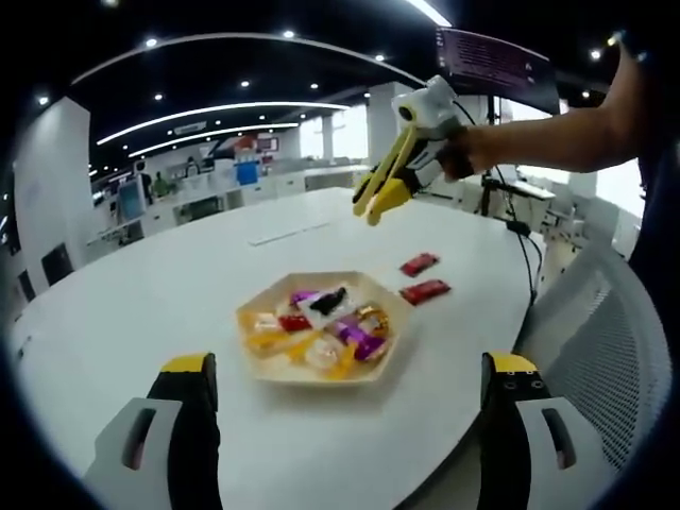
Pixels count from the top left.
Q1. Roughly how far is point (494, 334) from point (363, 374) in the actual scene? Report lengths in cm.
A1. 18.5cm

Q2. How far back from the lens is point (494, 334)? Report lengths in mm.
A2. 243mm

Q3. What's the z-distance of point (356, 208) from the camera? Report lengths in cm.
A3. 29.2cm

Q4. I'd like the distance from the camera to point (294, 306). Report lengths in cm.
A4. 30.4cm

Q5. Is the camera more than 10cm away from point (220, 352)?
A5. yes

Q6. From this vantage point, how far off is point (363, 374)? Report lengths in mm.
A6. 204mm

